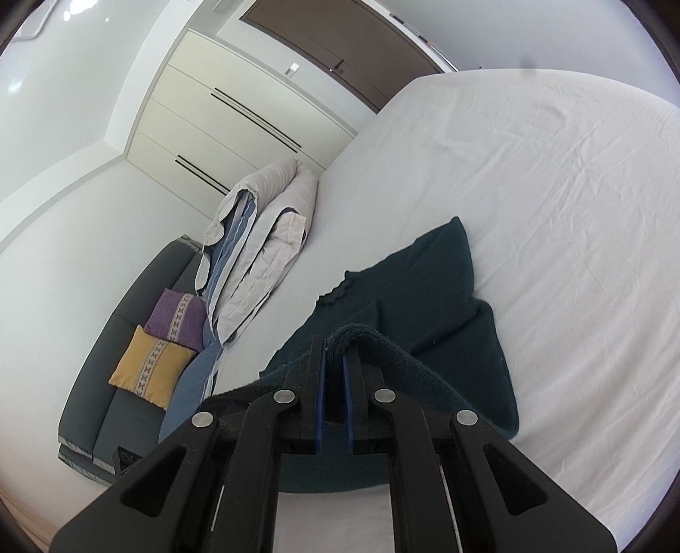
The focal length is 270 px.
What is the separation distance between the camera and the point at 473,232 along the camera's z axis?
33.3cm

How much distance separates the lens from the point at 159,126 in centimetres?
193.4

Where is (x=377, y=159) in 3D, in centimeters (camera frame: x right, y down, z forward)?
(13.4, -41.4, 86.9)

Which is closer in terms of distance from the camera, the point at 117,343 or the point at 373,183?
the point at 373,183

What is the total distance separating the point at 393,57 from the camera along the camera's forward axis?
6.576ft

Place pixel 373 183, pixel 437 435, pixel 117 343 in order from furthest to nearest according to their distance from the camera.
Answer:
pixel 117 343, pixel 373 183, pixel 437 435

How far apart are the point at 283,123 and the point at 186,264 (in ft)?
4.90

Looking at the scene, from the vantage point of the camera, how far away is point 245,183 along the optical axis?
0.91 m

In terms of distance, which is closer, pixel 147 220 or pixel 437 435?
pixel 437 435

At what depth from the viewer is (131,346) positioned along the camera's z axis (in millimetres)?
1169

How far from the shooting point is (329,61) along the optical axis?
207.2 centimetres

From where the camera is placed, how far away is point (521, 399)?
0.17 meters

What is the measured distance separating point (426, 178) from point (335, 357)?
0.51 metres

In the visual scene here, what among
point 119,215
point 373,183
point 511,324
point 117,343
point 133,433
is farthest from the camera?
point 119,215

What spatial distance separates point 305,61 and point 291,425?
3031 millimetres

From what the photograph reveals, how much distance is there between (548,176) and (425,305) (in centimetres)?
24.6

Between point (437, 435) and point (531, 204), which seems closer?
point (437, 435)

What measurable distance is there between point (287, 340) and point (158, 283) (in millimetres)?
1559

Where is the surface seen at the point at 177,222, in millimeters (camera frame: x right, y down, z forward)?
(-1649, -553, 2289)

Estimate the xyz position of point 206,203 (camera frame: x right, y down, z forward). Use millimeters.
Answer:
(-1439, -795, 2533)

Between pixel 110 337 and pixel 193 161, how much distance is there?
1.90 metres

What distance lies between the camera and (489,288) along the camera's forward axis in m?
0.27

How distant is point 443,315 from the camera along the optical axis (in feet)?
0.96
